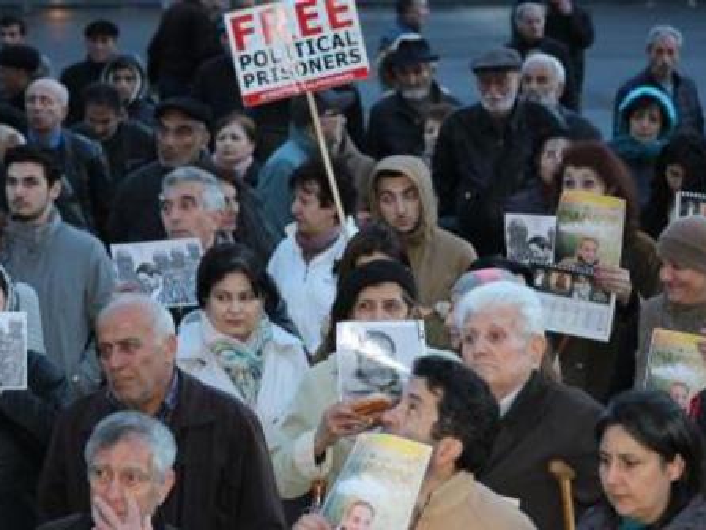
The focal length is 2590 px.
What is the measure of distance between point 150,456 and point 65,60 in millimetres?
20959

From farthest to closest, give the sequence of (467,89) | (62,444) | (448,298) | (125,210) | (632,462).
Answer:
1. (467,89)
2. (125,210)
3. (448,298)
4. (62,444)
5. (632,462)

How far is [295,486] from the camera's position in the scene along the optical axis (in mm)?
9360

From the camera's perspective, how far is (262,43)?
13539mm

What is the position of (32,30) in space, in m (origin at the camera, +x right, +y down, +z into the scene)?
(-4.00, -2.92, 32.35)

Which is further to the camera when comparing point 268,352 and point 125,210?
point 125,210

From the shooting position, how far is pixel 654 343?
10257 millimetres

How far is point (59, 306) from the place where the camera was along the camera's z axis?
1268 cm

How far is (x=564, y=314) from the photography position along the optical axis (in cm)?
1144

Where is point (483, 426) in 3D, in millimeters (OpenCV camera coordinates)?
(389, 484, 7761)

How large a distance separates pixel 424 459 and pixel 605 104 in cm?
1817

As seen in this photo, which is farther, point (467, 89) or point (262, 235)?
point (467, 89)

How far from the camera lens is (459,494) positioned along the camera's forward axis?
304 inches

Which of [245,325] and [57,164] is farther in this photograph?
[57,164]

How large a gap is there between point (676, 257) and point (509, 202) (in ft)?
8.90

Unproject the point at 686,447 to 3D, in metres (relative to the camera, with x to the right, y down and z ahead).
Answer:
(0.99, 0.54, 7.68)

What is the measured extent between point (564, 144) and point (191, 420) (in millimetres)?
5655

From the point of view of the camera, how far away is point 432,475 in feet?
25.3

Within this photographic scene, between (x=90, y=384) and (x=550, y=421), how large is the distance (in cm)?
337

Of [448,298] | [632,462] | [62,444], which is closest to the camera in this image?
[632,462]

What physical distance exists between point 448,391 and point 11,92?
11579mm

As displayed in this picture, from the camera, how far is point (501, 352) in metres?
8.72

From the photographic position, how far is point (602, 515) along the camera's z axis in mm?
7816
